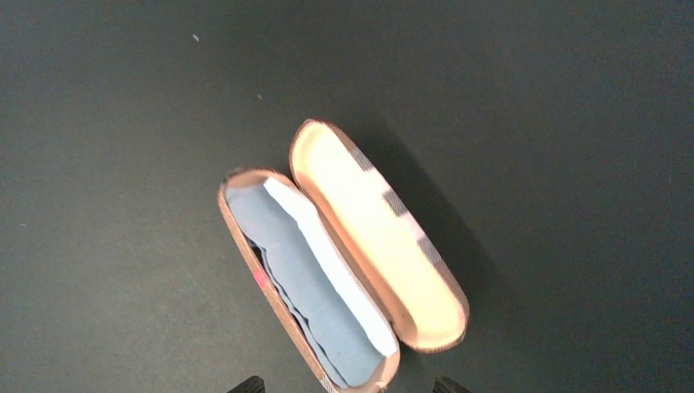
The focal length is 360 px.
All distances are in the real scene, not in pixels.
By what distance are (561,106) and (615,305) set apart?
14.2 centimetres

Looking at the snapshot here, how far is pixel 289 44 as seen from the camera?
0.956 feet

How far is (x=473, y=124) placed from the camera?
262 millimetres

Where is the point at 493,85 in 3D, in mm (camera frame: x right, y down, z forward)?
(114, -85, 268)

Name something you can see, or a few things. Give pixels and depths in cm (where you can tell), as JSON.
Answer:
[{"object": "light-blue cloth", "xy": [315, 278], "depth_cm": 23.2}, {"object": "open glasses case", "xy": [376, 237]}]

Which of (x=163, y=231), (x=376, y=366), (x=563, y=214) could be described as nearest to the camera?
(x=376, y=366)

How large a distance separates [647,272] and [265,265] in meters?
0.25

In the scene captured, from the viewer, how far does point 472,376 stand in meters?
0.23

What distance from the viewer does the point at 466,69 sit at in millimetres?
273

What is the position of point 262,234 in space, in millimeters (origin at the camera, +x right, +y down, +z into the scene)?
(-49, 22, 216)

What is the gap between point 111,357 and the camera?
24.9 centimetres

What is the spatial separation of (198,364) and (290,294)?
0.320 feet

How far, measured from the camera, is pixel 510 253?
24.0 centimetres

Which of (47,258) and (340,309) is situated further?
(47,258)

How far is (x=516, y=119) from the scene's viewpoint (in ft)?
0.85

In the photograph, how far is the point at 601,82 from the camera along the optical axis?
0.855 feet

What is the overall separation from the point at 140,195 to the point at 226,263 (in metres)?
0.09

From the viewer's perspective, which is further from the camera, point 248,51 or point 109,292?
point 248,51
